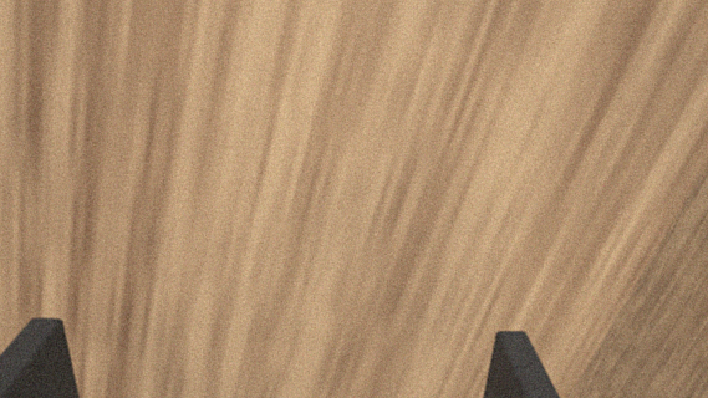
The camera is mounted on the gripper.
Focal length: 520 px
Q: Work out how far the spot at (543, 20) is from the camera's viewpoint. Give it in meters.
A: 0.124m
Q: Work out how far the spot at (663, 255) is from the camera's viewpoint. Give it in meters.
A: 1.156m
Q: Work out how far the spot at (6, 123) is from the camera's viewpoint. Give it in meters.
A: 0.130m
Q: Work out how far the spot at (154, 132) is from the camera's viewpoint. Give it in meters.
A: 0.132m
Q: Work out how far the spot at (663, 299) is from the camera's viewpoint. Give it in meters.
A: 1.205m
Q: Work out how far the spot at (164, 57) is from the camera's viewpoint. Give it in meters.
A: 0.125m
